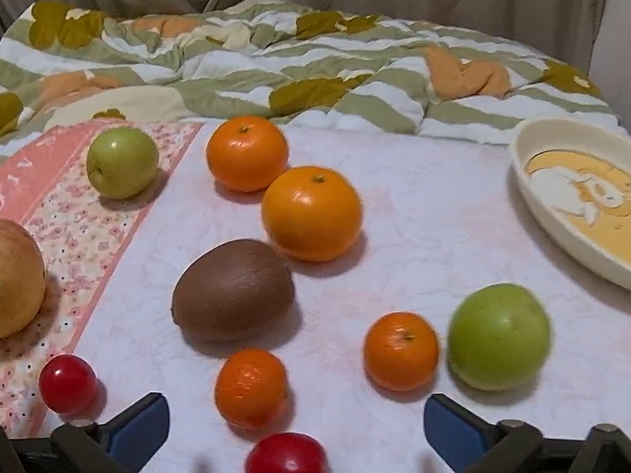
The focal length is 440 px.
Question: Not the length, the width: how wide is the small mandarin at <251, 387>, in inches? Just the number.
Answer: 1.3

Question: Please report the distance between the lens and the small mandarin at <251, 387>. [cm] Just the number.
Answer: 17.8

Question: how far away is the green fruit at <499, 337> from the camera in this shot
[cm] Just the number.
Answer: 17.7

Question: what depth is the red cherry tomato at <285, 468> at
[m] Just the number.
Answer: 0.161

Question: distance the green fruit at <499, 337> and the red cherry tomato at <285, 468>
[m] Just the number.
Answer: 0.107

